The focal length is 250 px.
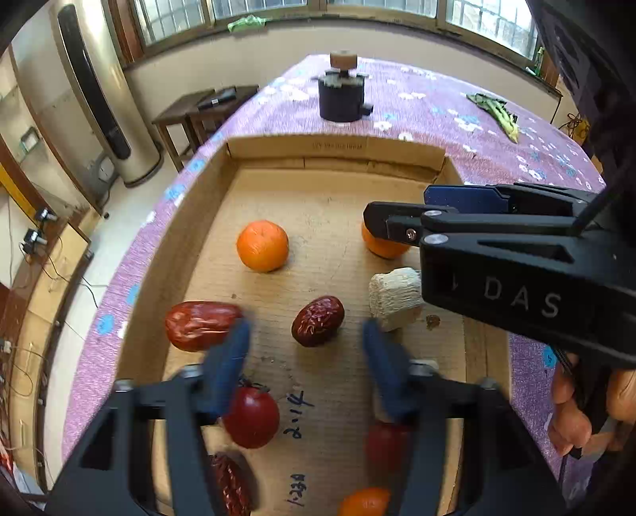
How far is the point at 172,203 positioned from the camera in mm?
204

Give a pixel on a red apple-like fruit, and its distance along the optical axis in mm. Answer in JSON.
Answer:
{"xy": [251, 417], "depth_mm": 92}

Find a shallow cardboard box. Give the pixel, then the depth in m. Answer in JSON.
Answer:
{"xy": [338, 149], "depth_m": 0.196}

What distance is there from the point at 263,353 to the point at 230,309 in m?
0.032

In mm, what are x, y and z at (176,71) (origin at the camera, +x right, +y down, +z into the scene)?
(-832, -1211, 1051)

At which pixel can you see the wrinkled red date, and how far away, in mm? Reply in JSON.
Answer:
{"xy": [318, 320], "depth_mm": 125}

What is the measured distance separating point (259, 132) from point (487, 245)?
0.272m

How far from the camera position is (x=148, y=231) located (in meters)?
0.189

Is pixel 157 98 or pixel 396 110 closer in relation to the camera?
pixel 396 110

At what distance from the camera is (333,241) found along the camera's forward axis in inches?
6.79

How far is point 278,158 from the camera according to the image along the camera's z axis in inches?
8.28

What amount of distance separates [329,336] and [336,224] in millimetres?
86

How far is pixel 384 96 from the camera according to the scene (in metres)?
0.320

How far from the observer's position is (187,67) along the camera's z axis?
102.8cm

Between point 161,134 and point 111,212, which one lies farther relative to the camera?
point 111,212

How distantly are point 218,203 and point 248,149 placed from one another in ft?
0.190

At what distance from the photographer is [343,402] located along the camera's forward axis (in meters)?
0.116

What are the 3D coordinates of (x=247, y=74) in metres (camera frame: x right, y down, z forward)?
(-0.329, -1.055, 1.064)

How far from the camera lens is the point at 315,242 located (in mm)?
172

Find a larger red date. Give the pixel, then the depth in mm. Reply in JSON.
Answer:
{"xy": [201, 324], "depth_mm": 118}

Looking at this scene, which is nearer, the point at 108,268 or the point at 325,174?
the point at 325,174
